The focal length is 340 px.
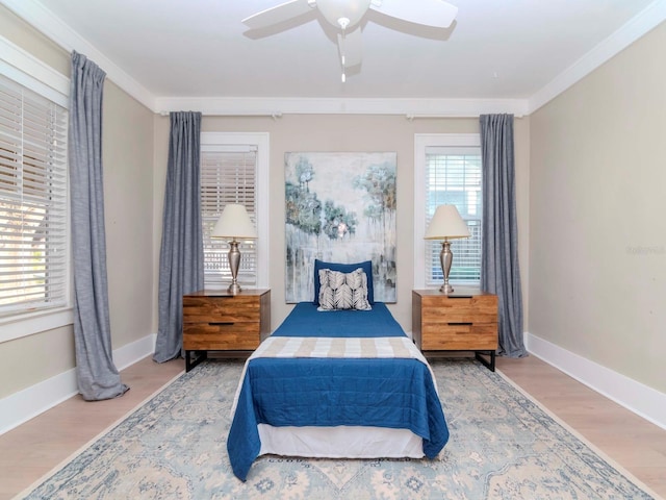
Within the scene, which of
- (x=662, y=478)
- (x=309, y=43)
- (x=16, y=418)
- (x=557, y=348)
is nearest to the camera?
(x=662, y=478)

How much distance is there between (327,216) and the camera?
3744 millimetres

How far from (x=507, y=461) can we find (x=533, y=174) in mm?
2961

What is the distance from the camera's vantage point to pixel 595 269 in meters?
2.79

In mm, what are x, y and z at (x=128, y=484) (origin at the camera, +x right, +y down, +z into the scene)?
(-974, 1117, 1642)

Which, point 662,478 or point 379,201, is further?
point 379,201

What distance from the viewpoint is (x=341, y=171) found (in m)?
3.75

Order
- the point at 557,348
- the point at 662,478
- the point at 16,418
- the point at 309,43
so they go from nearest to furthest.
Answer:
the point at 662,478, the point at 16,418, the point at 309,43, the point at 557,348

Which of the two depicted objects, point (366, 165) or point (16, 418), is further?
point (366, 165)

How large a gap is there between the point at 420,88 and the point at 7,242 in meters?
3.58

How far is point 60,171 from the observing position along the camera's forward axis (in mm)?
2561

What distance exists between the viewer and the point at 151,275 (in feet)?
12.3

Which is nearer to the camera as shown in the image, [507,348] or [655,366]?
[655,366]

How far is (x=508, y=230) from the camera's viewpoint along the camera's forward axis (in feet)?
11.8

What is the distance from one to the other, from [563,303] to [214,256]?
3.49 meters

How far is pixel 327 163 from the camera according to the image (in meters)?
3.75

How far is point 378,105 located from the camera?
12.2 ft

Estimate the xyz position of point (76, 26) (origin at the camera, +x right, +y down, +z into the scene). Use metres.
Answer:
(-1.90, -1.65, 2.55)

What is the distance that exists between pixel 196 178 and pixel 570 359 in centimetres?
396

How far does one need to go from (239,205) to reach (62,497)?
2.37 meters

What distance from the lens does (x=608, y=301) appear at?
267 cm

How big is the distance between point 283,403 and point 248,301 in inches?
58.3

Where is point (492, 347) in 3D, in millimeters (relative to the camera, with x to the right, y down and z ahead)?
(1435, 874, 3098)
